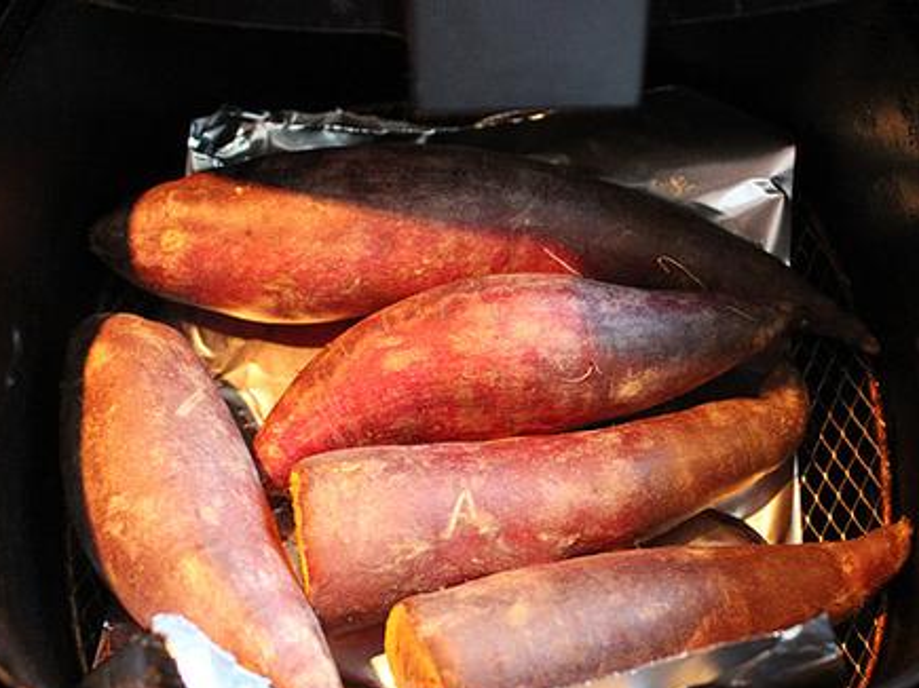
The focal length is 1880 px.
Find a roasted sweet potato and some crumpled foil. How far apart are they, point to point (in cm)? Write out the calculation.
Roasted sweet potato: pixel (423, 233), depth ≈ 46.0 cm
Crumpled foil: pixel (770, 507), depth ≈ 47.5 cm
Gap in the image plane ≈ 11.0 cm
Depth gap = 47.5 - 46.0 = 1.5 cm
Straight-line distance = √(gap in the image plane² + depth gap²) = √(11.0² + 1.5²) = 11.1 cm
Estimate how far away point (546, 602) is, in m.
0.417
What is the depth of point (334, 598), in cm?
42.6
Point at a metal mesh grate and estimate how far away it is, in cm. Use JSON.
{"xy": [844, 448], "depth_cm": 47.5}
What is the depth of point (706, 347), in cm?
45.6
